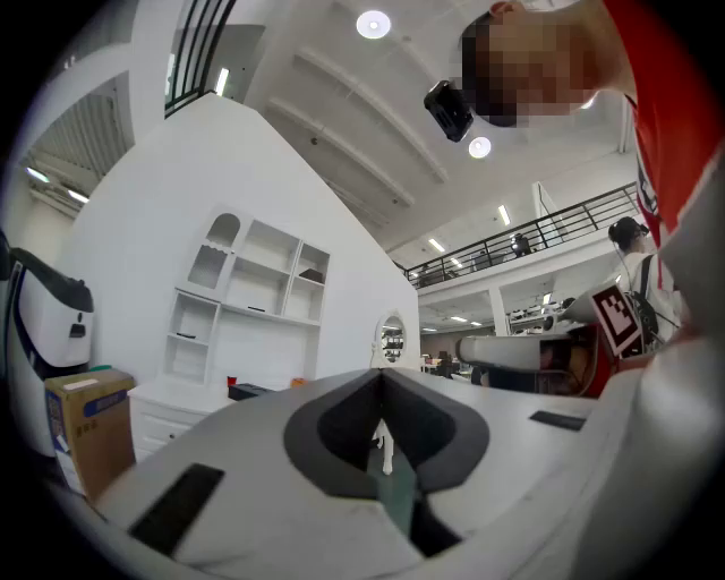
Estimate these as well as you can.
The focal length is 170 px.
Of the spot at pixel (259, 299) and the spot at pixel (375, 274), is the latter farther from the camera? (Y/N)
Y
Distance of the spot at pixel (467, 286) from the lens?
That's 3.49 m.
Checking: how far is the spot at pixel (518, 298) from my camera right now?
I'd say 3.69 m.
